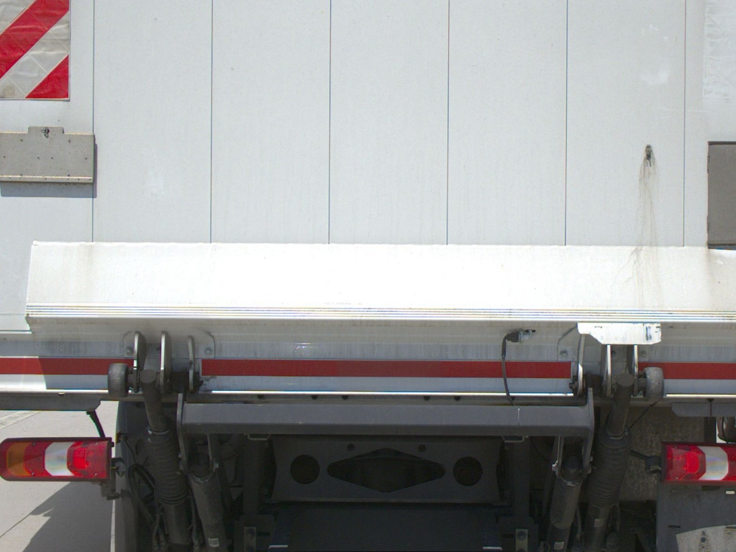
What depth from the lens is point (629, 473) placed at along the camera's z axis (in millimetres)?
5118

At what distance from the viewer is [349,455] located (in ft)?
16.7

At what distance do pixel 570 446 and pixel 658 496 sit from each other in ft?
3.89

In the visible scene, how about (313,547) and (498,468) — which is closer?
(313,547)

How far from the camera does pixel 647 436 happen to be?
503cm

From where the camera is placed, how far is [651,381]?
4.68m

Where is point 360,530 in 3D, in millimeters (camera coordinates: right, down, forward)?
(-25, 835, 5215)

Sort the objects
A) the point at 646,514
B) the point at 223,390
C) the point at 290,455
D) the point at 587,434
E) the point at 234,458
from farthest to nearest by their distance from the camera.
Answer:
the point at 234,458, the point at 587,434, the point at 646,514, the point at 290,455, the point at 223,390

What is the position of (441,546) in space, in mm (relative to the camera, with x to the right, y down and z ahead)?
(242, 885, 5195)

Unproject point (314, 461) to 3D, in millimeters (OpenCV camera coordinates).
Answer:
(-173, 597, 5119)

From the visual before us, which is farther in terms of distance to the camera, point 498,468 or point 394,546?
point 498,468

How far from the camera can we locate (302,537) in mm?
5169

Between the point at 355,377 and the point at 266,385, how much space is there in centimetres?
27

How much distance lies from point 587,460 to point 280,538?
6.07ft

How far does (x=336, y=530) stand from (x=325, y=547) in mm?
111

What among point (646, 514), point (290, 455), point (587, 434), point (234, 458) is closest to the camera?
point (290, 455)

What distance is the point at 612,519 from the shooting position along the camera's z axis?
4.87m

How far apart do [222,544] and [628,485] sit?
1.69 metres

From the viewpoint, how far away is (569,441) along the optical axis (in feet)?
22.6

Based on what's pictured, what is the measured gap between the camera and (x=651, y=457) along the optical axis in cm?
585

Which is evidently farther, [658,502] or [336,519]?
[658,502]

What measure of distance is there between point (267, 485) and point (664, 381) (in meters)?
1.31

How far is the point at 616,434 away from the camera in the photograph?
19.1ft
